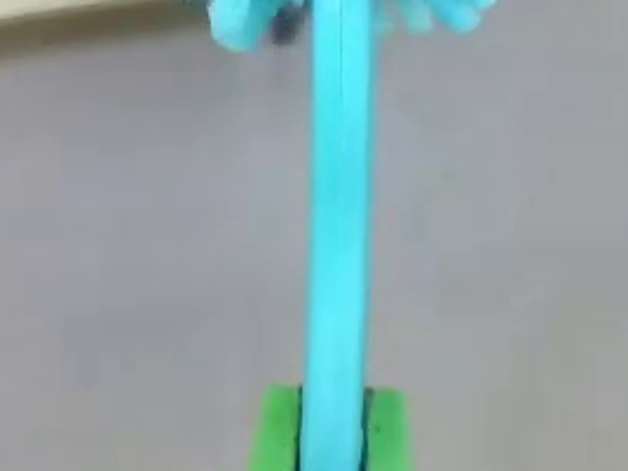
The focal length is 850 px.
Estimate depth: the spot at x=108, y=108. ~54.9 cm.
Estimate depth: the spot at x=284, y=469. ~13.1 cm.
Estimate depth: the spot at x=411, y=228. ~55.3 cm.
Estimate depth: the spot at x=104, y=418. ~55.1 cm.
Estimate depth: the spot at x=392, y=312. ~55.4 cm.
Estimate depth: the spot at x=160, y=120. ~55.0 cm.
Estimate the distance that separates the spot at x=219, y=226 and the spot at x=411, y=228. ~12.5 cm.
